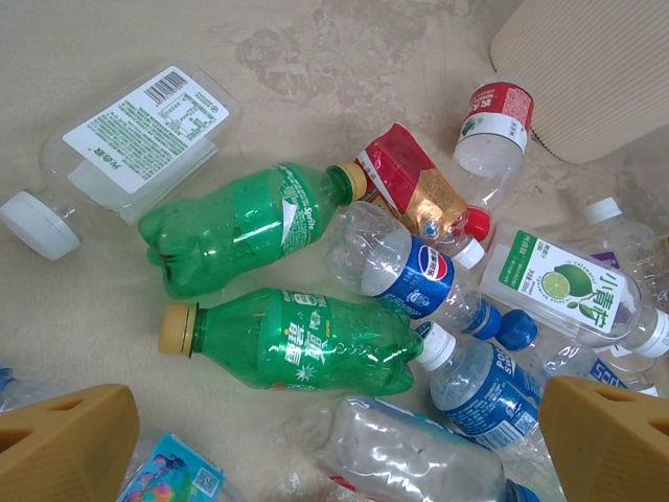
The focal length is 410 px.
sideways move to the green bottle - 1.6cm to the left
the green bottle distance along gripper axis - 11.5cm
